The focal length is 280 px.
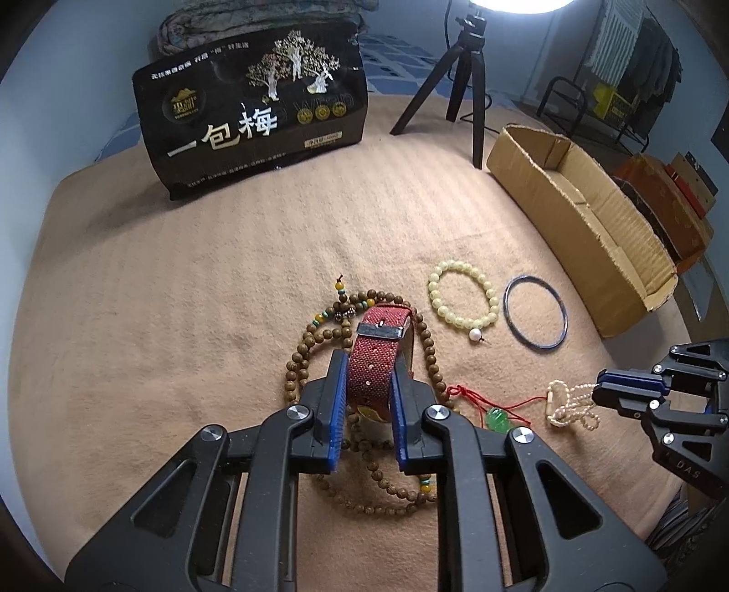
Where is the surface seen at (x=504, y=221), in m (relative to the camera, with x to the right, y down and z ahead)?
(0.145, -0.068, 0.262)

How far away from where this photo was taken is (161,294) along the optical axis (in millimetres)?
186

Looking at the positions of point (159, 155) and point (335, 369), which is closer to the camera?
point (335, 369)

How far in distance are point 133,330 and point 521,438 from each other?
253mm

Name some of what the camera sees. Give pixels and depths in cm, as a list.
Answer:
- black tripod (459, 87): 31.4 cm
- dark buckle (380, 331): 11.7 cm

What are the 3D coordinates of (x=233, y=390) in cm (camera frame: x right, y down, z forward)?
(-8.5, 6.7, 15.8)

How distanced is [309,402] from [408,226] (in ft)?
0.624

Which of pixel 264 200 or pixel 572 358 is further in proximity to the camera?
pixel 264 200

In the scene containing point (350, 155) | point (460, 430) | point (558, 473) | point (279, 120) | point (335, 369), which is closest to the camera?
point (558, 473)

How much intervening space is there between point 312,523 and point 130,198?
37.3cm

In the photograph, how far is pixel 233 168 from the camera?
24.5 cm

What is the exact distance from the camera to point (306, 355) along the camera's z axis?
0.173 metres

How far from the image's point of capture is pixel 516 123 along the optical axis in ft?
1.429

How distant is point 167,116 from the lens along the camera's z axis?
17.1cm

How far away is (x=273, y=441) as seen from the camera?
6.5 cm

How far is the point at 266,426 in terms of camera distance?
0.071m

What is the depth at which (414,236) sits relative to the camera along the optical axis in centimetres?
23.8

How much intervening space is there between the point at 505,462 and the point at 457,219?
230mm
